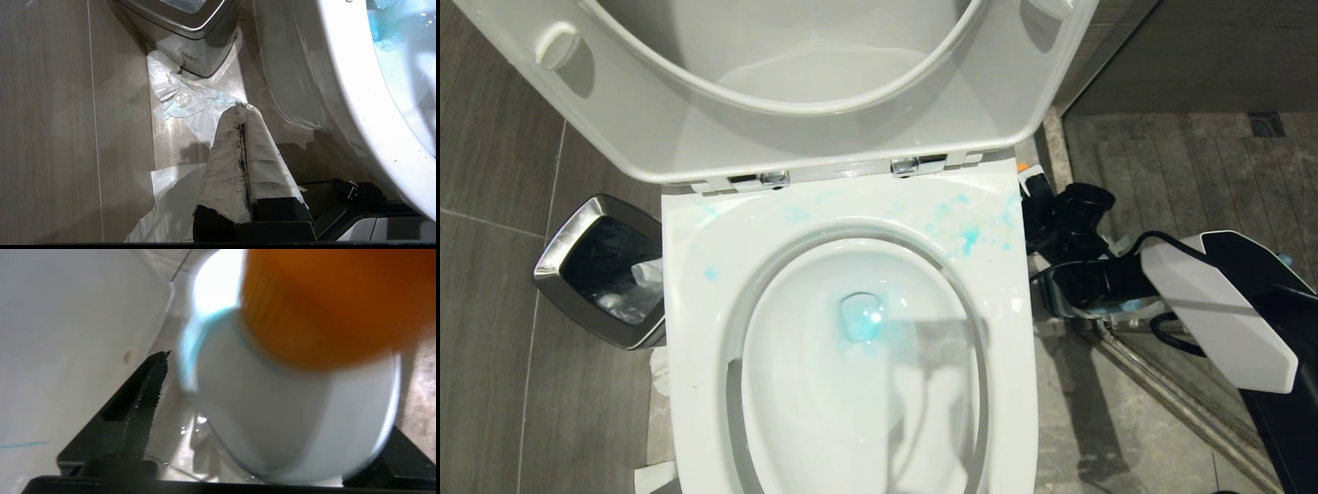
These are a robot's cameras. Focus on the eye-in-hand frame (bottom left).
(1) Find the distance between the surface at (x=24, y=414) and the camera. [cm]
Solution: 16.8 centimeters
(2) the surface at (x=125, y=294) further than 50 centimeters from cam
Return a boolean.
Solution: false
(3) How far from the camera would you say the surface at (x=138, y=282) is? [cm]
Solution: 25.1 centimeters
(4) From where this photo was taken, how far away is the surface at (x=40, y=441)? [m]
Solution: 0.184 meters
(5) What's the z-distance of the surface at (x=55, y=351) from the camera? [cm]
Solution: 18.0 centimeters
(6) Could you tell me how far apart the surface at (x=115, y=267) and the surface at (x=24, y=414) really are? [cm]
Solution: 15.4 centimeters
